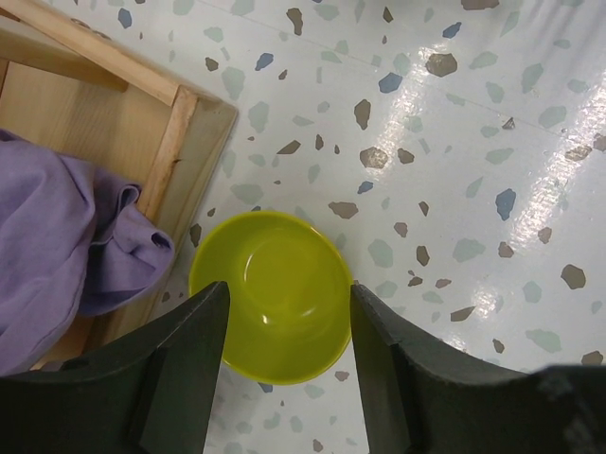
(1) What's the range from the camera to point (518, 64) in millimeters?
Solution: 220 mm.
(2) Say the depth of point (129, 80). Answer in millimeters.
Solution: 236 mm.
(3) Can you tell me whether point (144, 76) or point (151, 394) is closer to the camera?
Solution: Point (151, 394).
(4) Estimate, in the real 3D scene, the distance from point (151, 394) to point (129, 80). Answer in millimeters.
Solution: 224 mm.
(5) camera to point (169, 144) distance pls
Answer in millimeters.
Solution: 234 mm.
(6) Let me know the depth of point (86, 78). Answer in millimeters.
Solution: 256 mm.
(7) Can you tell how far point (354, 226) is from the camera in millimeters?
Solution: 262 mm.
(8) I want to know how far point (518, 64) is from point (86, 78). Answer in millimeters.
Solution: 285 mm.
